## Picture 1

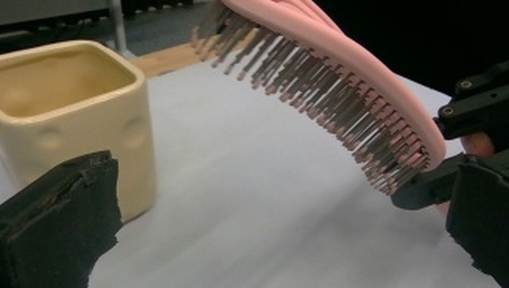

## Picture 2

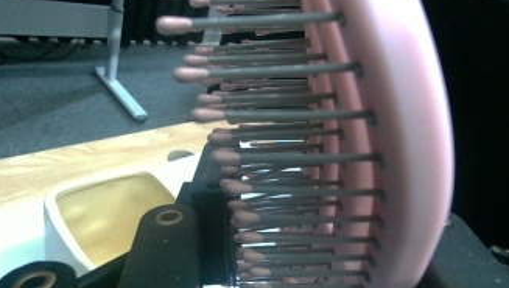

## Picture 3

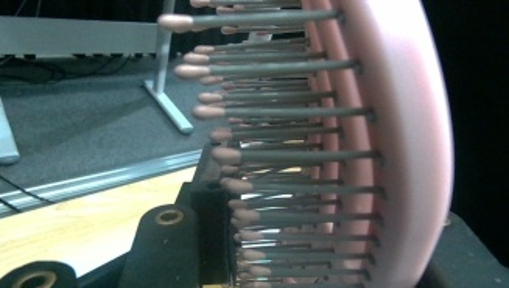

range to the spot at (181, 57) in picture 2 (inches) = 94.2
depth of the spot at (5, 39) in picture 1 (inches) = 68.6
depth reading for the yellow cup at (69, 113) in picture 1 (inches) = 6.7
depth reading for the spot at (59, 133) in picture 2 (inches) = 52.8
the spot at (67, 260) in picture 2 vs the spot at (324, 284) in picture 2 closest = spot at (324, 284) in picture 2
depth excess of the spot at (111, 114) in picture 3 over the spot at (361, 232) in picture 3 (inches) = 60.7
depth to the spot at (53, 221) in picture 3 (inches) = 15.2
